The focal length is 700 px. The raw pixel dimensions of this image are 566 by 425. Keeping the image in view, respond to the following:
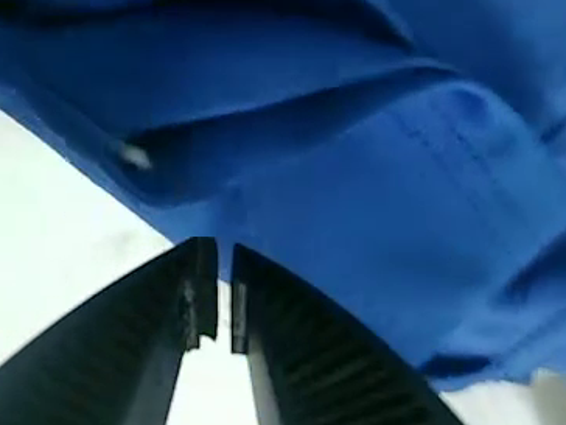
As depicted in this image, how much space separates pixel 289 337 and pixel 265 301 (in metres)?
0.012

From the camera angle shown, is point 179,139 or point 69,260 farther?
point 69,260

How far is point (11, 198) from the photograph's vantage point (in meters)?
0.173

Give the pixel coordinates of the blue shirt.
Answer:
[364, 100]

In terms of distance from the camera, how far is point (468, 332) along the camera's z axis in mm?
172

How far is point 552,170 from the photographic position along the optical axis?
0.517 feet

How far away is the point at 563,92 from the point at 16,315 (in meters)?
0.150

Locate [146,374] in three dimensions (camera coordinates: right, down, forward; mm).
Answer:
(-19, 22, 99)

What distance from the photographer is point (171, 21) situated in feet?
0.441

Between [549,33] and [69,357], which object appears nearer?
[69,357]

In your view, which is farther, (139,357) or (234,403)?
(234,403)

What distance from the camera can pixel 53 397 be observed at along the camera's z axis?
0.297ft

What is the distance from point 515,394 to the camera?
0.199 m

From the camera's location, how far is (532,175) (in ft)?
0.517

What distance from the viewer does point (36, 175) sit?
16.9cm

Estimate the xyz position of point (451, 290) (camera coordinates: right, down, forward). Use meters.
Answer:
(0.040, 0.018, 0.168)

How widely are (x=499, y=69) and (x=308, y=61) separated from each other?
0.043 meters
